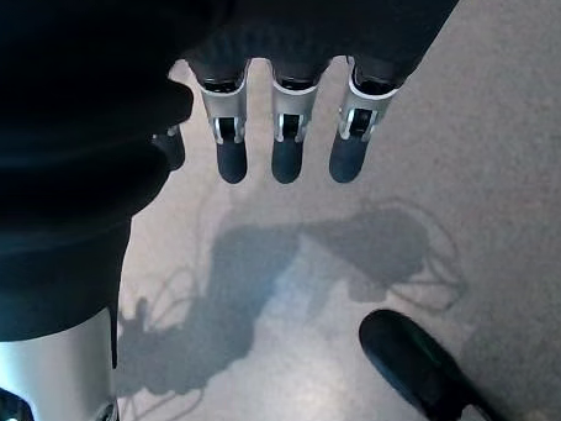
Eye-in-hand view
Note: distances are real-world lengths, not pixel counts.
Can you measure point [382, 353] to point [22, 243]? Around 17.6 in.
camera distance: point [195, 36] less than point [467, 47]? Yep.
Need to know how much deeper point [382, 353] is than point [31, 347]. Around 14.5 in.
How long would a straight line from point [241, 78] to point [308, 24] be? Around 2.5 in.
